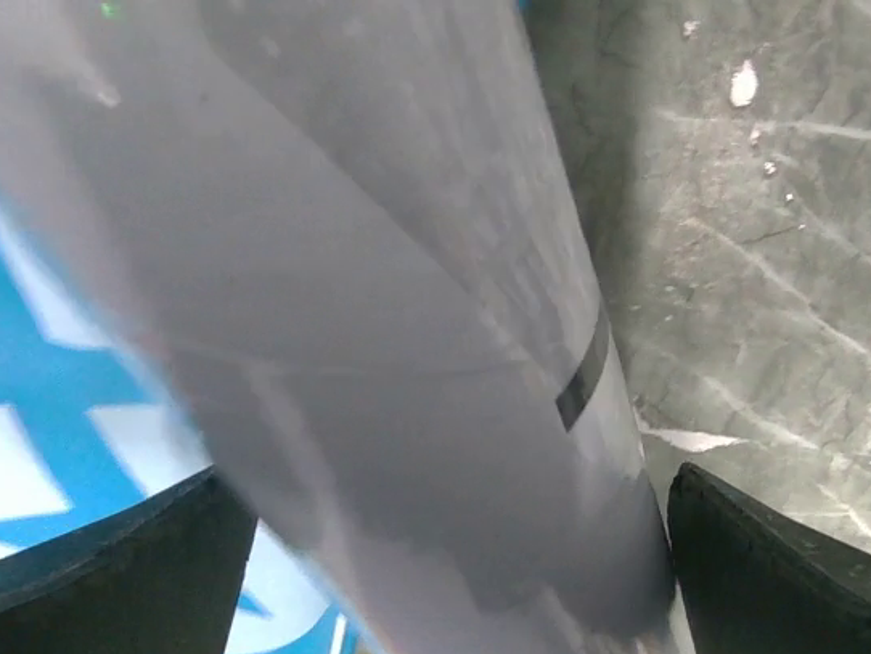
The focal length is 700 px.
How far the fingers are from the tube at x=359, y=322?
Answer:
2.2 inches
